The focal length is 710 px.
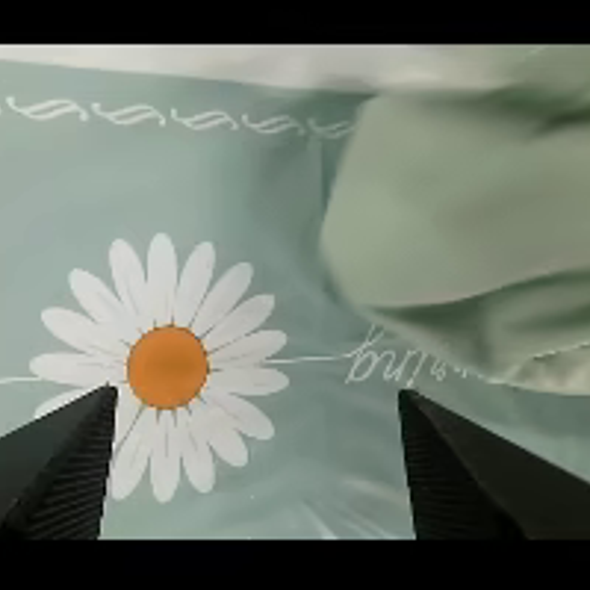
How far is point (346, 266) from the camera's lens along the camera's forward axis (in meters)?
0.358

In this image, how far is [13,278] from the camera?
0.937 ft

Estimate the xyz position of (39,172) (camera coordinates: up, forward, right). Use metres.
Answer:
(0.051, 0.290, -0.106)

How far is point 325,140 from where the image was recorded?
0.352 m

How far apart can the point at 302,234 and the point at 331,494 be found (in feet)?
0.427

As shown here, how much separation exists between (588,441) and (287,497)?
204mm

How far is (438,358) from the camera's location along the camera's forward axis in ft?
1.258

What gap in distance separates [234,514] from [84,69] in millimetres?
210

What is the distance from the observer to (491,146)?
1.306ft

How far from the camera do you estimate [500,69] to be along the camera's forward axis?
0.399m

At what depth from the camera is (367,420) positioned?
36.3 cm

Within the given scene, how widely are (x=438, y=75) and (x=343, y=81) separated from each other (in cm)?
5.9

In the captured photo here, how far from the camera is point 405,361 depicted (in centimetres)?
37.4

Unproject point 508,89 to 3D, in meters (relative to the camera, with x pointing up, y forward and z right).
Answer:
(0.115, 0.403, 0.119)

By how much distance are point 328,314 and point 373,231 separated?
0.049 meters

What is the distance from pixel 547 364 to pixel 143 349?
0.789ft

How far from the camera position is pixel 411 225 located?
1.231 feet

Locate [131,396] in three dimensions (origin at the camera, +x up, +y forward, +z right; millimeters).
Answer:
(-45, 307, -72)
